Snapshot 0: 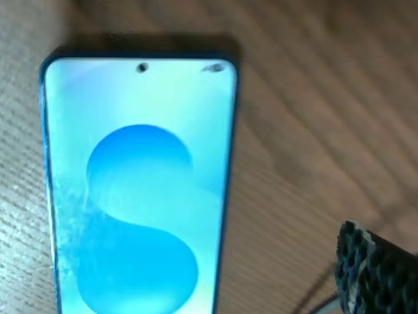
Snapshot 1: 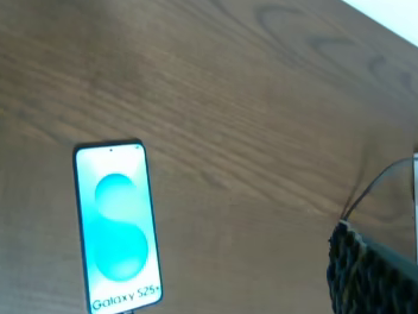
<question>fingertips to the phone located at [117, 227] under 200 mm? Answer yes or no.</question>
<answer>no</answer>
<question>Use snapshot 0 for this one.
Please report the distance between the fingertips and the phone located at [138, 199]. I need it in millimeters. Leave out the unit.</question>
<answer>67</answer>
